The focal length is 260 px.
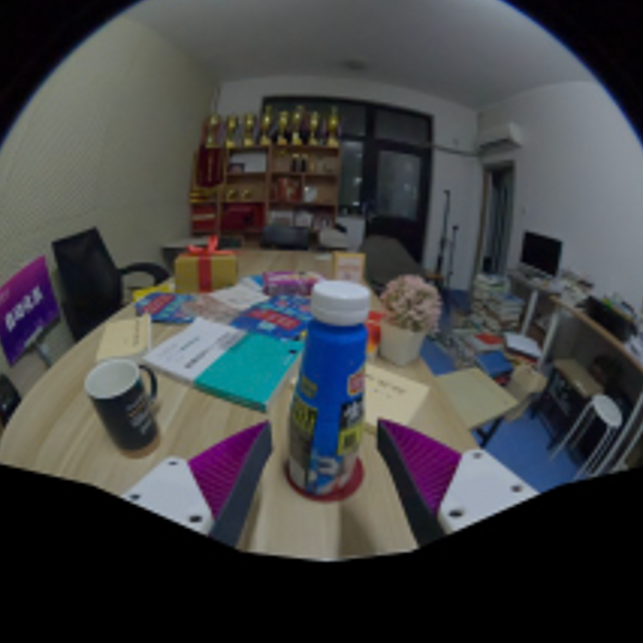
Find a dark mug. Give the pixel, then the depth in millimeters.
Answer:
[122, 403], 205 millimeters

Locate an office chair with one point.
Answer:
[79, 270]

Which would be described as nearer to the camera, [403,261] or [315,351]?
[315,351]

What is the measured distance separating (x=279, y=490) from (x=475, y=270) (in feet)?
13.422

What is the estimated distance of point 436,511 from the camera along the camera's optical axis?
64 millimetres

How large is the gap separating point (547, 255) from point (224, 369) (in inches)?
107.06

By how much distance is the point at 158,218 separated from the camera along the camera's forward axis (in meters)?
2.201

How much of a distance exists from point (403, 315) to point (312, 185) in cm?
295.2

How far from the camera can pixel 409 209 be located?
125.20 inches

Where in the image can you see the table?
(110,439)

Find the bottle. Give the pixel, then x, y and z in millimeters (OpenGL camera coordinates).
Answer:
(330, 384), at (6, -42, -173)

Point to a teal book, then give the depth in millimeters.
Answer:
[252, 369], 414 millimeters

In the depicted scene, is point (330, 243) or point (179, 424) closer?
point (179, 424)

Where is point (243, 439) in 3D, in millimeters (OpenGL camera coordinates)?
(-40, -60, -120)

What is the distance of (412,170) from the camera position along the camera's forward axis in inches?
116.55

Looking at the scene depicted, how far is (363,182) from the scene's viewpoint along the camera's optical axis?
3036 mm

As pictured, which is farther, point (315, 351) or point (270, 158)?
point (270, 158)

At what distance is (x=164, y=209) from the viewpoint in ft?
7.464

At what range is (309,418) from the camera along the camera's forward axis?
18.7 cm

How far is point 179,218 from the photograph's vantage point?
8.725 feet

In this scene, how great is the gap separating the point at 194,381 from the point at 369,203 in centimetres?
330.9

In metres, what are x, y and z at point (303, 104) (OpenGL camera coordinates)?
(-0.260, 2.850, -2.552)

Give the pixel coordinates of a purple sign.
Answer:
[22, 306]
